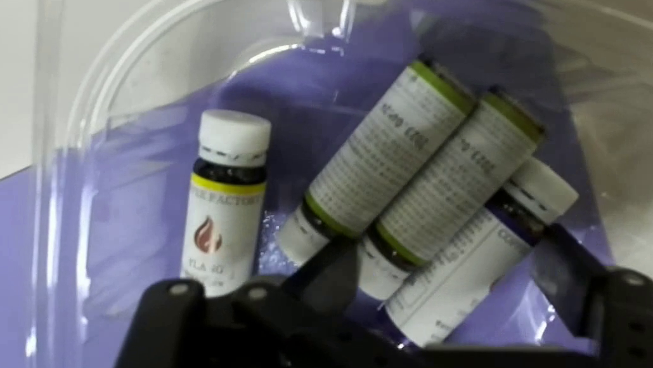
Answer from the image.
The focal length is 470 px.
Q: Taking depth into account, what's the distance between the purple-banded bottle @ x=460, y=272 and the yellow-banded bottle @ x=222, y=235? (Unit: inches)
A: Approx. 3 inches
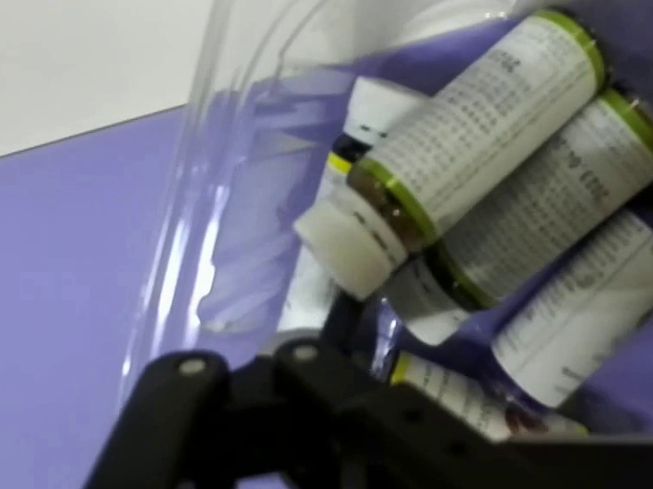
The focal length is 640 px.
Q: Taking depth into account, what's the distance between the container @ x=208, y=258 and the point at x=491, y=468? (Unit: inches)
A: Approx. 5 inches
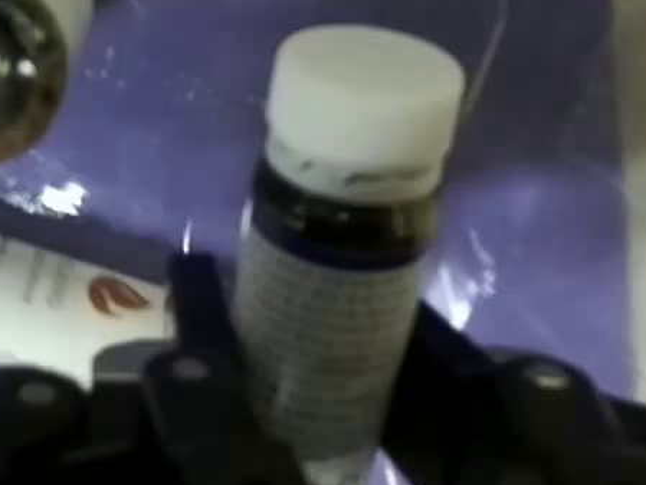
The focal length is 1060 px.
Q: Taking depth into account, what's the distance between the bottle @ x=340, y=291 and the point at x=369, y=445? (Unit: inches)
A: Approx. 1 inch
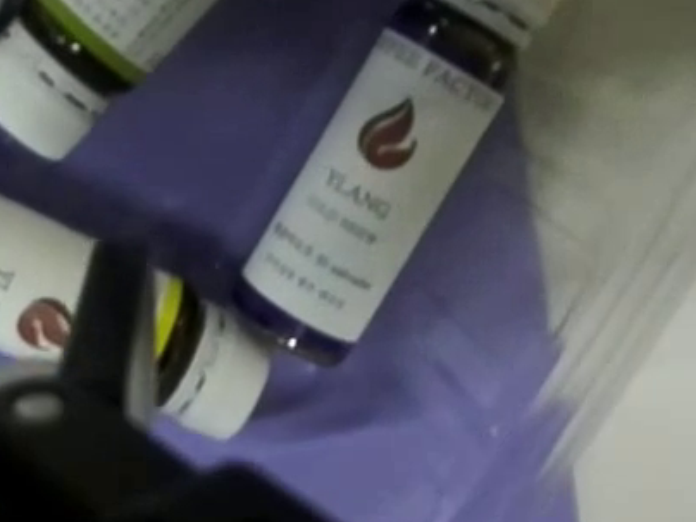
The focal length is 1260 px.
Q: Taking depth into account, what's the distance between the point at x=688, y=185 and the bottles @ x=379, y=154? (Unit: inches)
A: Approx. 3 inches
